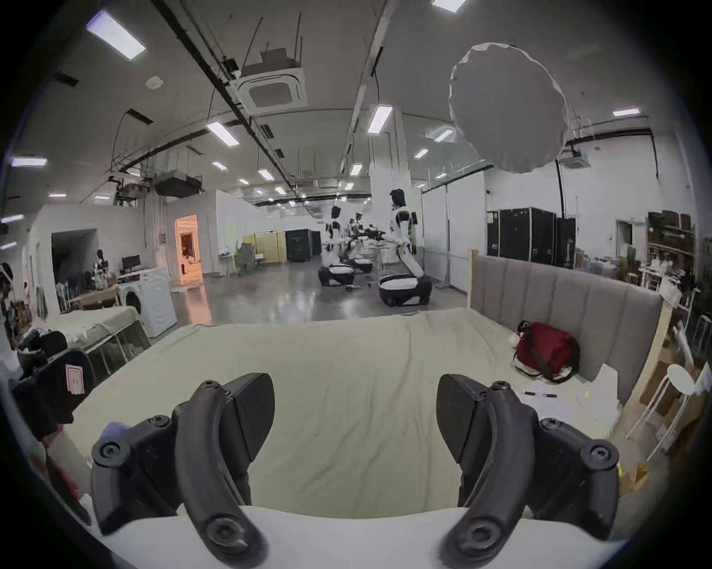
**Please tell me the depth of the spot at pixel <350, 314> as seen from the camera.**
2.65 meters

**Looking at this photo, what's the depth of the spot at pixel <435, 405>?**
0.52 meters

**Need the farther of the spot at pixel <363, 368> and the spot at pixel <284, 201> from the camera.**
the spot at pixel <284, 201>

**Which is closer: the spot at pixel <366, 123>, the spot at pixel <303, 168>?**
the spot at pixel <366, 123>

**Report the point-to-point distance between the spot at pixel <303, 168> and the spot at pixel <363, 368>.**
9.22 meters

**Tell me the distance from the camera to the spot at pixel <308, 151>.**
7.52 meters

**What is the distance between the spot at pixel <284, 201> and the spot at pixel <350, 314>, measured point to point?**
6.74 meters

